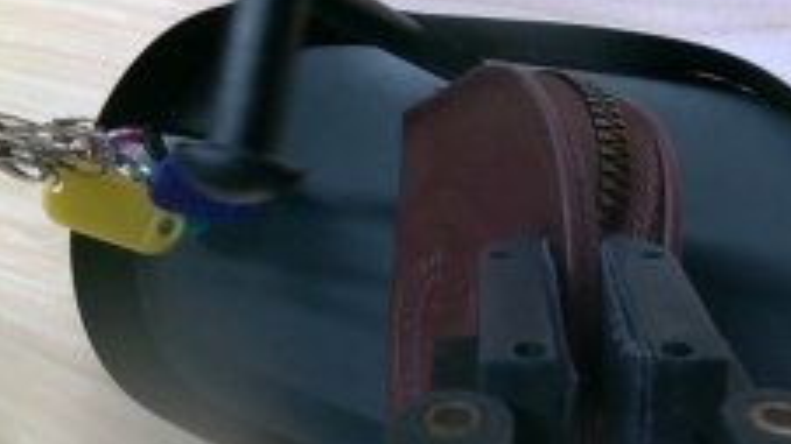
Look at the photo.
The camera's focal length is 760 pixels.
Operator: to bring the brown leather pouch to the yellow tag, closer to camera or farther from camera?
Robot: Farther
Operator: With an aperture of 1 centimetre, is the gripper too narrow for the yellow tag? Reply YES or NO.
Robot: YES
Operator: Is the brown leather pouch positioned on the right or on the left of the yellow tag, as seen in the image?
Robot: Right
